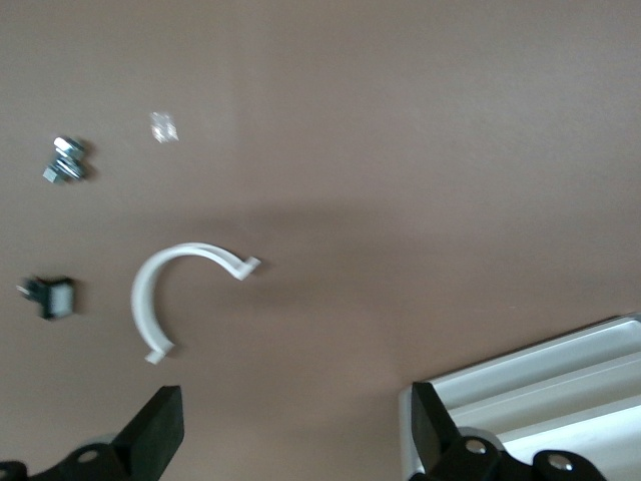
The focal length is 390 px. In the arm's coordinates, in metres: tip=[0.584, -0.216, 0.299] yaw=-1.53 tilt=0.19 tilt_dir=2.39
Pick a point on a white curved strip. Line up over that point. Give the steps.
White curved strip: pixel (143, 286)
Spot straight below the gripper: (349, 241)
Error right in the image ~ -0.257 m
Error up in the image ~ -0.056 m
Image right, in the arm's axes = (cos(yaw), sin(yaw)) = (cos(-1.53), sin(-1.53)) = (0.041, -0.999)
Image up, in the arm's axes = (-sin(yaw), cos(yaw)) = (0.999, 0.041)
Move = error right * image right + error up * image up = -0.257 * (0.041, -0.999) + (-0.056) * (0.999, 0.041) = (-0.066, 0.254) m
Target = tip + move = (0.584, -0.216) + (-0.066, 0.254) = (0.518, 0.038) m
Length of the move = sqrt((-0.066)**2 + 0.254**2) = 0.262 m
Lined up before moving (within 0.02 m)? 0.262 >= 0.02, so no
